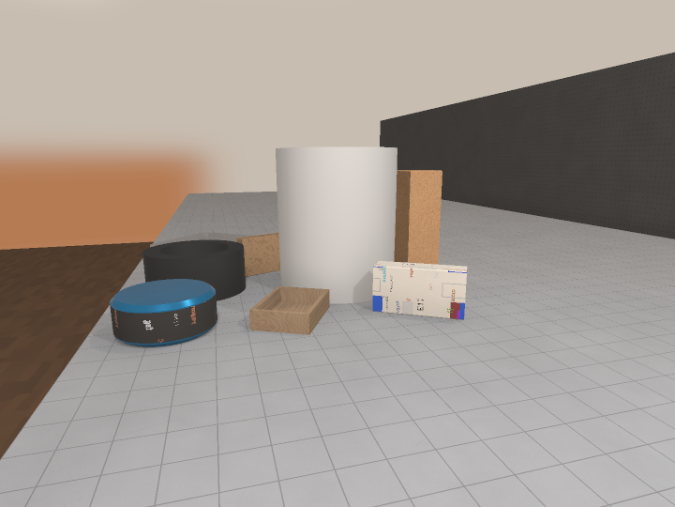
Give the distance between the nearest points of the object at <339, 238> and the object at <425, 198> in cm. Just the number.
1.4
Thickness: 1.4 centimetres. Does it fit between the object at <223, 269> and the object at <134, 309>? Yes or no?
Yes
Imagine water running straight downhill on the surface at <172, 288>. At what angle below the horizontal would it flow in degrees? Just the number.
0
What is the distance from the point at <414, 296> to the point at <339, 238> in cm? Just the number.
9.3
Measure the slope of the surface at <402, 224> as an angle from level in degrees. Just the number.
90
